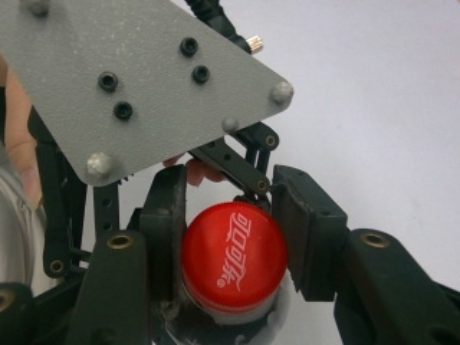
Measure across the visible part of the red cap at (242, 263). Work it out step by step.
Physical span ≈ 2.8 cm
Opposite edges: (183, 263), (286, 263)
Span in pixels = 286 - 183 = 103 px
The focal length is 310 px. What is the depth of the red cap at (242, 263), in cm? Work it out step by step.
Distance from the camera = focal length * physical span / span in pixels = 310 * 2.8 / 103 = 8.4 cm
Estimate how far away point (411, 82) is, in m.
0.367
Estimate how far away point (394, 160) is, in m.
0.317
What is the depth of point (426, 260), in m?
0.269
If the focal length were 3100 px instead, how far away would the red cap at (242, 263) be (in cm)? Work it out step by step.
Distance from the camera = focal length * physical span / span in pixels = 3100 * 2.8 / 103 = 84.3 cm
